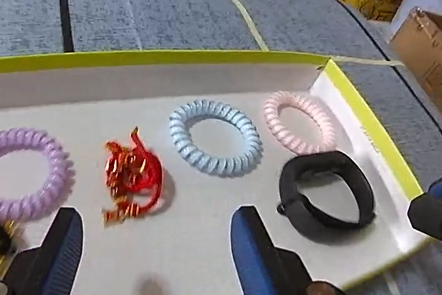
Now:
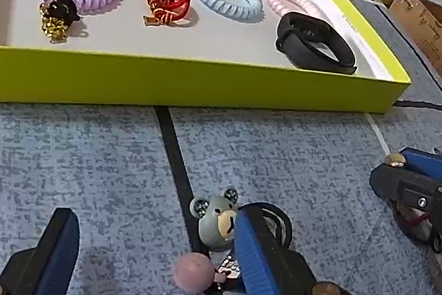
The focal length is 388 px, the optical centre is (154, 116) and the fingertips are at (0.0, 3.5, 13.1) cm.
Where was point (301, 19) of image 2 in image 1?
[310, 163]
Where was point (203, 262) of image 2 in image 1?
out of view
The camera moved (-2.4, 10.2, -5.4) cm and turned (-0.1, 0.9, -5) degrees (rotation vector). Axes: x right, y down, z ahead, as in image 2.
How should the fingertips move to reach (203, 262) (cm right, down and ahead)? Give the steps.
Match in image 1: out of view, so can't triangulate
Estimated depth ≈ 13.1 cm
Right of the camera ≈ 1.8 cm
Down from the camera ≈ 5.2 cm
From the fingertips = (right, down, depth) − fingertips = (1.8, 5.2, 13.1) − (0.0, 3.5, 13.1) = (1.8, 1.7, 0.0) cm
Between the fingers? maybe
